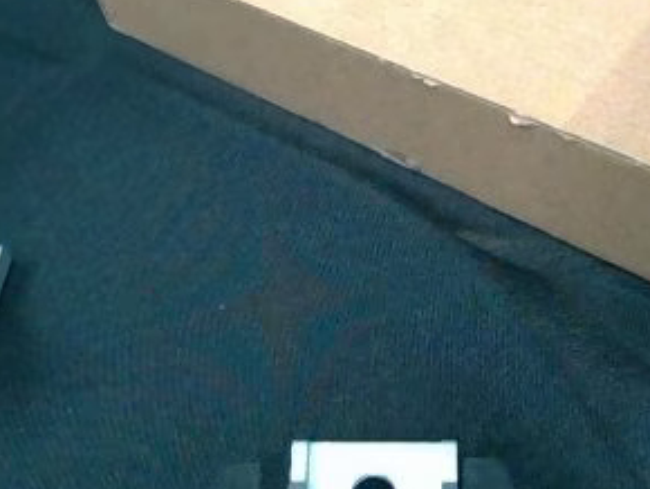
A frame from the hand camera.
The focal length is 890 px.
In the depth comparison of point (619, 88) and point (440, 458), the closer one is point (440, 458).
The distance from the camera to point (444, 115) is 9 inches.
Going straight from point (418, 409) to point (615, 344) covers 2 inches.
Looking through the camera, point (418, 409) is about 8 inches away.
Of point (384, 178) and point (615, 344), the one sitting further away is point (384, 178).
The distance between the camera and point (395, 200) comes out to 9 inches.
